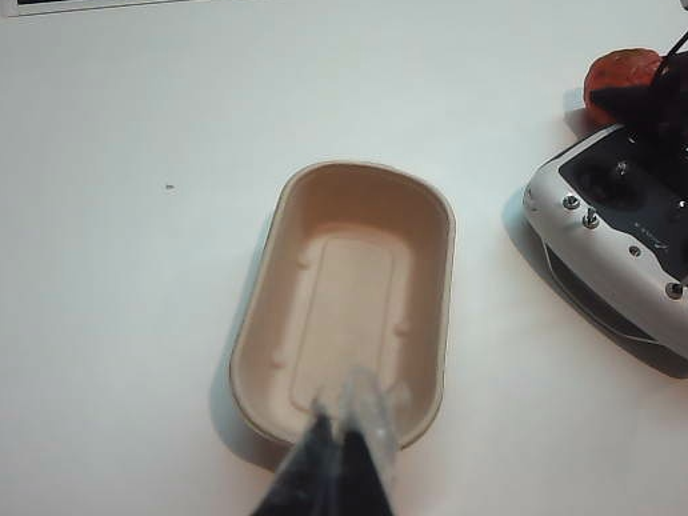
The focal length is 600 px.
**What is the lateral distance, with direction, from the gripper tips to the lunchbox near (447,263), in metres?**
Right 0.041 metres

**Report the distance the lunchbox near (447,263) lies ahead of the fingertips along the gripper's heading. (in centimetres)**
24.3 centimetres

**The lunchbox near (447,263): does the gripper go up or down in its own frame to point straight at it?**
Down

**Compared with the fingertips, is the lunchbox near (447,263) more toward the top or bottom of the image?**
Top

